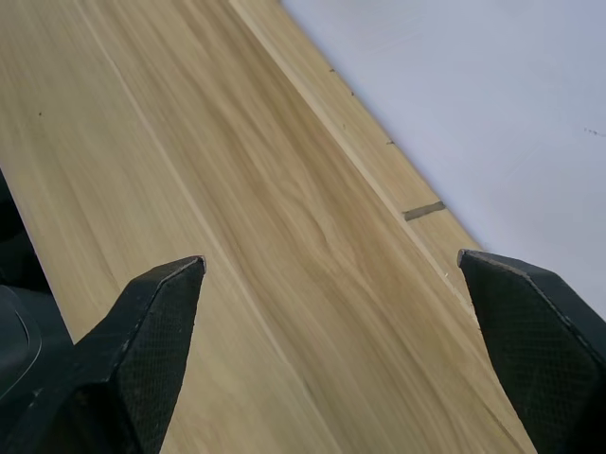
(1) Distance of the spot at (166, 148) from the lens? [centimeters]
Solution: 24.6
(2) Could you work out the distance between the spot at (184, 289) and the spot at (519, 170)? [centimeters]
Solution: 27.1
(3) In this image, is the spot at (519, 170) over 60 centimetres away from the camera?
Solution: No.
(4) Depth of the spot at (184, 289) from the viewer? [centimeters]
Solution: 8.9
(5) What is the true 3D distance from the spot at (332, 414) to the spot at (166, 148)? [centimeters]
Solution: 19.4
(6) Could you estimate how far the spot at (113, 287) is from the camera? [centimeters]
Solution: 20.1
